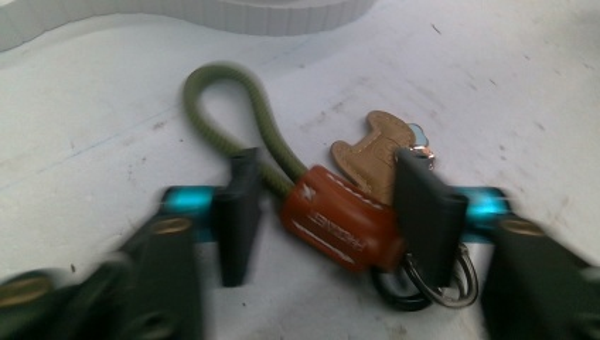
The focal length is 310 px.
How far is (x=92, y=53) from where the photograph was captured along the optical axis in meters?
0.13

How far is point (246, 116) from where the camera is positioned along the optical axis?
12.9 centimetres

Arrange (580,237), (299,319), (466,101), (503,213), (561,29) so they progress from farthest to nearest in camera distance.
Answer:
(561,29)
(466,101)
(580,237)
(299,319)
(503,213)

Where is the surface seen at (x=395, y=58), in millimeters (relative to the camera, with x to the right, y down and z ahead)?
(51, -60, 164)

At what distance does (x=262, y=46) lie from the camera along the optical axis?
152 mm

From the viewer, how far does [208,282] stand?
0.302 ft

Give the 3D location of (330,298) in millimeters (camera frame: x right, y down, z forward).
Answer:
(10, 42, 100)

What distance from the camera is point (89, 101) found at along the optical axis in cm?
12.0

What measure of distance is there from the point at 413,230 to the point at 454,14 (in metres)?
0.18

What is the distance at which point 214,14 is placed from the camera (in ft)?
0.48

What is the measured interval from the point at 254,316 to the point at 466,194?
0.07m

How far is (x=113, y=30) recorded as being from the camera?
0.460 feet

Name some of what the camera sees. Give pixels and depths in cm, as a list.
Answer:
- keychain (340, 225): 9.8 cm
- tan tag (374, 152): 12.5 cm

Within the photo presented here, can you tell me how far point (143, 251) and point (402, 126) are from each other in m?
0.11

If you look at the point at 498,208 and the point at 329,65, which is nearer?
the point at 498,208

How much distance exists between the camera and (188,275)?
0.05 m

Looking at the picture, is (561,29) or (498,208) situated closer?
(498,208)
